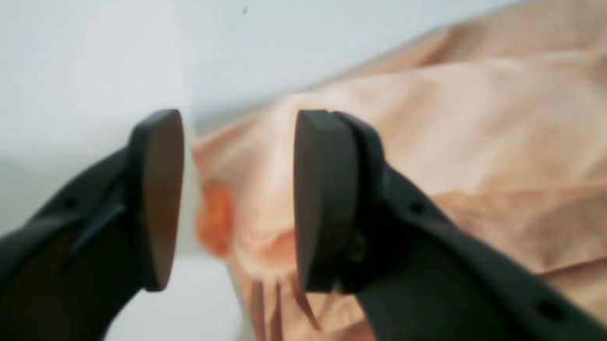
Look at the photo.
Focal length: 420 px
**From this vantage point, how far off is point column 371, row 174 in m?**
0.089

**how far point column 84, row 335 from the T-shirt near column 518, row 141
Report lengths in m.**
0.189

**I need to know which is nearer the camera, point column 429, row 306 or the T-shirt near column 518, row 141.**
point column 429, row 306

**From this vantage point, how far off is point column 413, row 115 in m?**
0.201

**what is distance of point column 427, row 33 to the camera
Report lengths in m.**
0.201

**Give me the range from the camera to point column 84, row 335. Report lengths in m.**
0.076

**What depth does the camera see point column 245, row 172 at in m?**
0.208

